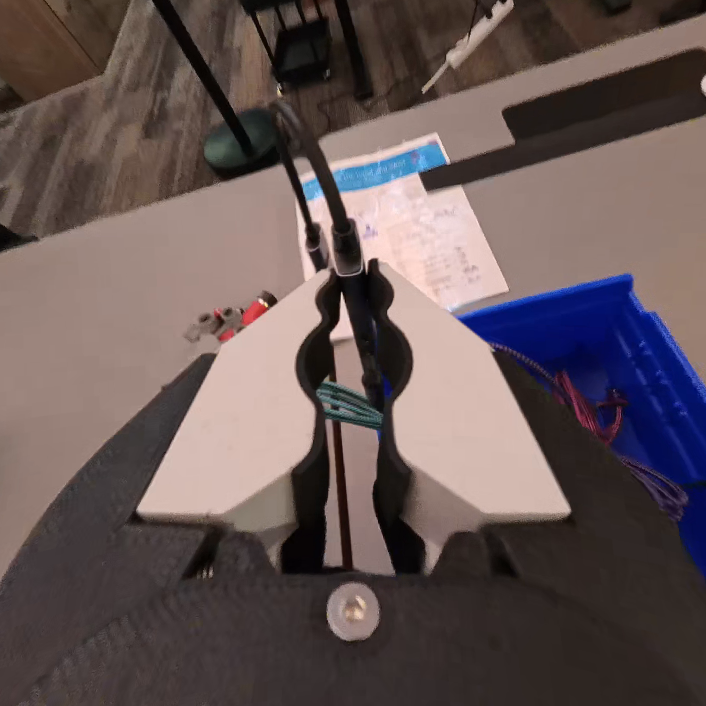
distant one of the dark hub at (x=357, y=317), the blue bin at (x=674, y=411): The blue bin.
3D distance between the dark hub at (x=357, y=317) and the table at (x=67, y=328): 25.7 inches.
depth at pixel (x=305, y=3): 88.0 inches.
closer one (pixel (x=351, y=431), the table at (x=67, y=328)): Pixel (x=351, y=431).
